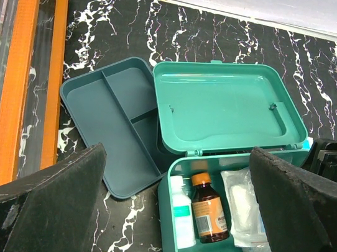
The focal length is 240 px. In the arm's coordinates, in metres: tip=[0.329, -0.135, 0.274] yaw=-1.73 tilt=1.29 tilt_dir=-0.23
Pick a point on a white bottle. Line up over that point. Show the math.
White bottle: pixel (183, 217)
Where the gripper would land: (139, 198)
Gap right in the image: about 0.060 m
Gap up in the image: about -0.029 m
Image right, in the arm's axes = (cos(yaw), sin(yaw)) = (cos(-1.73), sin(-1.73)) = (-0.159, -0.987)
Image up, in the arm's axes = (-sin(yaw), cos(yaw)) = (0.987, -0.159)
Move = gap right * image right + gap up * image up = 0.060 * (-0.159, -0.987) + (-0.029) * (0.987, -0.159) = (-0.038, -0.055) m
Target = tip + move = (0.329, -0.135) + (-0.038, -0.055) = (0.291, -0.190) m
Distance to move = sqrt((-0.038)^2 + (-0.055)^2) = 0.067 m
Lined up already (within 0.02 m)? 0.067 >= 0.02, so no
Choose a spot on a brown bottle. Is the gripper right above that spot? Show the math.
Brown bottle: pixel (207, 211)
Where the gripper would land: (139, 198)
Gap right in the image: about 0.095 m
Gap up in the image: about -0.020 m
Image right, in the arm's axes = (cos(yaw), sin(yaw)) = (cos(-1.73), sin(-1.73)) = (-0.159, -0.987)
Image up, in the arm's axes = (-sin(yaw), cos(yaw)) = (0.987, -0.159)
Move = gap right * image right + gap up * image up = 0.095 * (-0.159, -0.987) + (-0.020) * (0.987, -0.159) = (-0.035, -0.091) m
Target = tip + move = (0.329, -0.135) + (-0.035, -0.091) = (0.294, -0.226) m
Distance to move = sqrt((-0.035)^2 + (-0.091)^2) = 0.097 m
Lined up (within 0.02 m)? 0.097 >= 0.02, so no
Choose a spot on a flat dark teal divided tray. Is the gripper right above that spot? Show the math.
Flat dark teal divided tray: pixel (108, 121)
Where the gripper would land: (139, 198)
Gap right in the image: about -0.058 m
Gap up in the image: about 0.123 m
Image right, in the arm's axes = (cos(yaw), sin(yaw)) = (cos(-1.73), sin(-1.73)) = (-0.159, -0.987)
Image up, in the arm's axes = (-sin(yaw), cos(yaw)) = (0.987, -0.159)
Move = gap right * image right + gap up * image up = -0.058 * (-0.159, -0.987) + 0.123 * (0.987, -0.159) = (0.131, 0.038) m
Target = tip + move = (0.329, -0.135) + (0.131, 0.038) = (0.460, -0.097) m
Distance to move = sqrt(0.131^2 + 0.038^2) = 0.136 m
Lined up (within 0.02 m)? 0.136 >= 0.02, so no
